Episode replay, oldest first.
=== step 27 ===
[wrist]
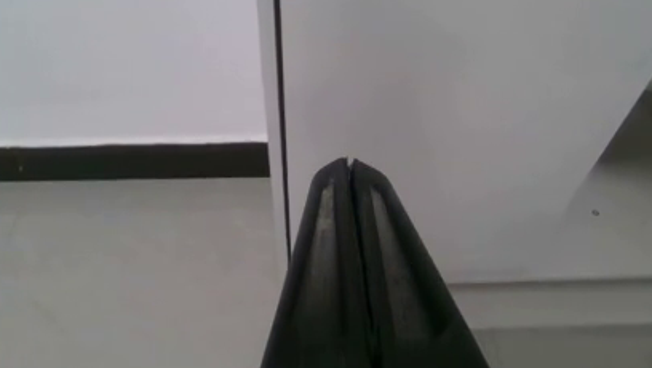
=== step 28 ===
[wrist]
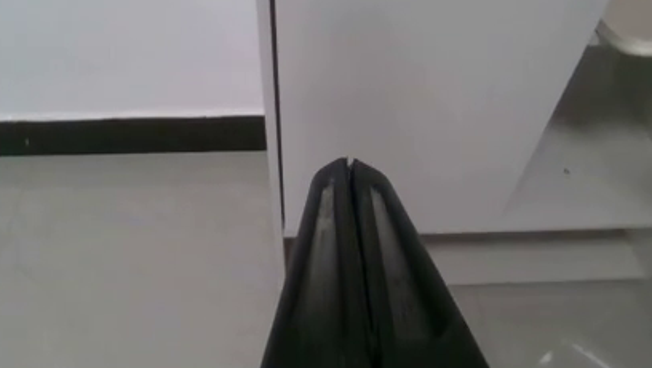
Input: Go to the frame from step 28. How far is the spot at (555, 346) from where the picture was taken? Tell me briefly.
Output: 58.3 cm, roughly.
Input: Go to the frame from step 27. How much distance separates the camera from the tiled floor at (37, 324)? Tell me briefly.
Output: Close to 54.8 cm.
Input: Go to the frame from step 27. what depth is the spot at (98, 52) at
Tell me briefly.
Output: I'd say 52.4 cm.
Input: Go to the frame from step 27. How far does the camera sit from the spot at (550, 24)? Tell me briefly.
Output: 26.4 cm from the camera.
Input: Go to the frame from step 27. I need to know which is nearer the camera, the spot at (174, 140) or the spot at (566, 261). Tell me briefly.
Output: The spot at (566, 261) is closer.
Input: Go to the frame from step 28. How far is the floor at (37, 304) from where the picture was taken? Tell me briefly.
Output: About 56.9 cm from the camera.
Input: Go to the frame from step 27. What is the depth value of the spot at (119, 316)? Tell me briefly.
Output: Depth: 55.8 cm.
